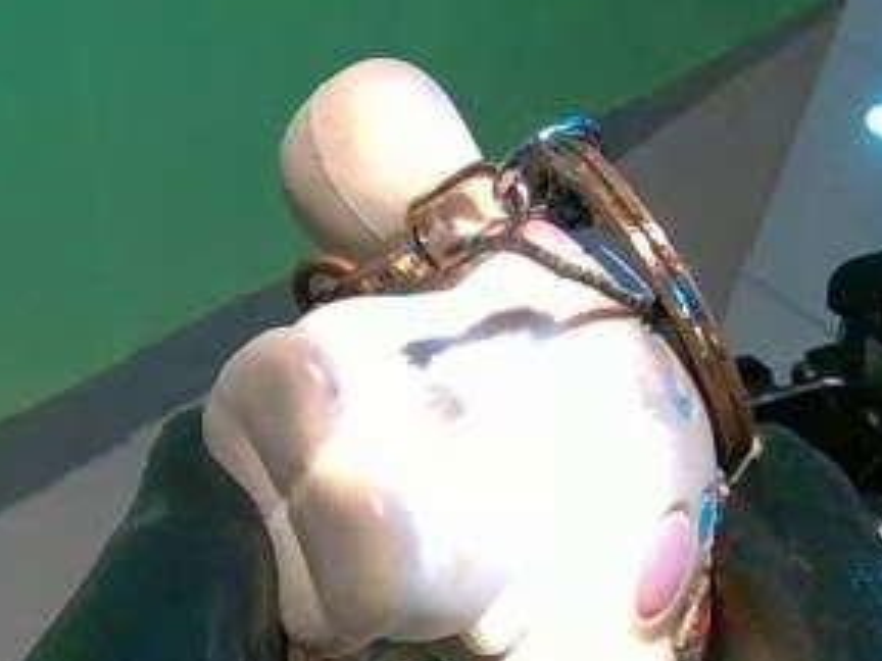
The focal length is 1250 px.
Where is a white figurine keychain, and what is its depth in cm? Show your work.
Pixel: (491, 442)
Edge pixels: (206, 408), (710, 552)
Size in the image = √((710 − 206)² + (552 − 408)²) = 524 px
Real size ≈ 3.7 cm
Depth = focal length × real size ÷ size in the image = 1250 × 3.7 ÷ 524 = 8.8 cm
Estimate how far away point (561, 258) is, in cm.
9.1
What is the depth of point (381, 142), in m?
0.096
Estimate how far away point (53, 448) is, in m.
0.420
